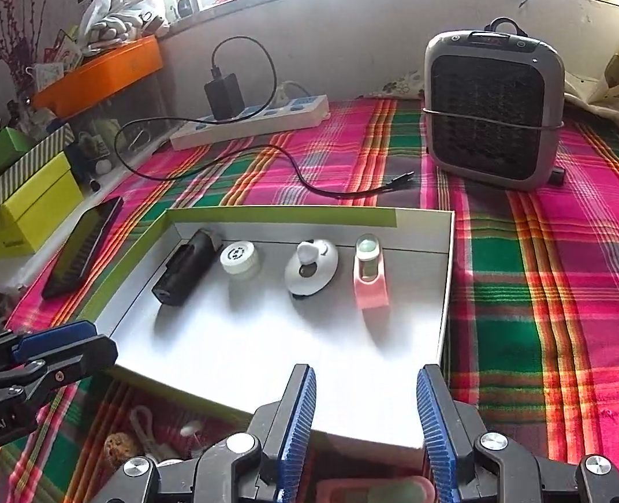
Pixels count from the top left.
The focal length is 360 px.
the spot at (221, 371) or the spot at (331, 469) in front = spot at (331, 469)
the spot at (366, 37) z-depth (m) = 0.501
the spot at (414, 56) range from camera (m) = 0.493
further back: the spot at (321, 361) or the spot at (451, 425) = spot at (321, 361)
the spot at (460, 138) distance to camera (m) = 0.268
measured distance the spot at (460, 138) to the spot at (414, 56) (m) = 0.317
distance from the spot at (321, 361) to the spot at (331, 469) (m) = 0.062
